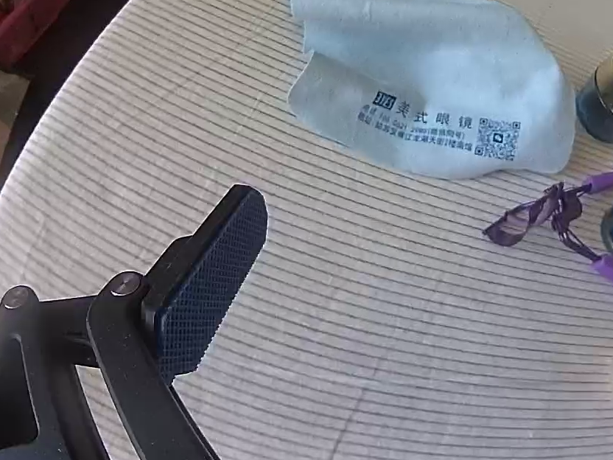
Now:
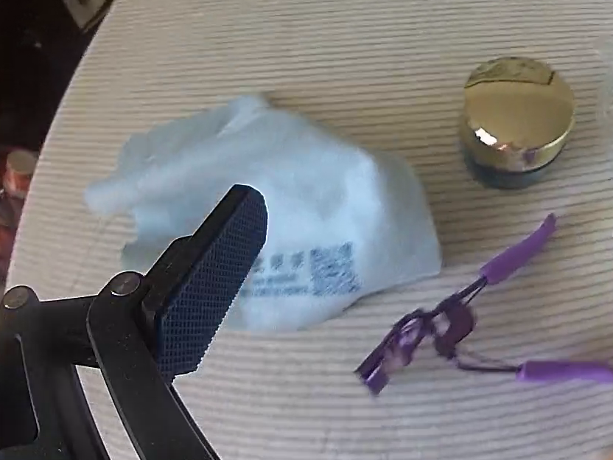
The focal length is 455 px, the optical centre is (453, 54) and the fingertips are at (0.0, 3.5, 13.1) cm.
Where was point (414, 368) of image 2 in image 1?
[533, 233]
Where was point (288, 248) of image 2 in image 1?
[459, 111]
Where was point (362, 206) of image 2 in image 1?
[539, 98]
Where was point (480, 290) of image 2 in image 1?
[586, 192]
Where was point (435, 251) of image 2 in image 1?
[568, 152]
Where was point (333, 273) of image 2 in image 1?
[498, 140]
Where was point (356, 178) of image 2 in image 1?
[542, 76]
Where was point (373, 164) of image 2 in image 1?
[558, 71]
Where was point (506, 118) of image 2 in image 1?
out of view
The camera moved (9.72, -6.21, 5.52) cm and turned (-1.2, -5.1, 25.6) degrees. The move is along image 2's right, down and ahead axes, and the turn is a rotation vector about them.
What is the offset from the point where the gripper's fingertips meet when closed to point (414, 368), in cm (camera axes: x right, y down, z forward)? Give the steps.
In image 1: (533, 233)
Lens distortion: too large to triangulate
Depth ≈ 14.2 cm
Right of the camera ≈ -1.5 cm
Down from the camera ≈ 11.9 cm
From the fingertips = (right, down, depth) − fingertips = (-1.5, 11.9, 14.2) − (0.0, 3.5, 13.1) = (-1.5, 8.4, 1.1) cm
Is that point where the fingertips would close? no
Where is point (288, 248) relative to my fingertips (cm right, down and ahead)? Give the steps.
In image 1: (459, 111)
Lens distortion: too large to triangulate
Depth ≈ 16.1 cm
Right of the camera ≈ -6.6 cm
Down from the camera ≈ 7.7 cm
From the fingertips = (right, down, depth) − fingertips = (-6.6, 7.7, 16.1) − (0.0, 3.5, 13.1) = (-6.6, 4.2, 3.0) cm
Is that point where the fingertips would close? no
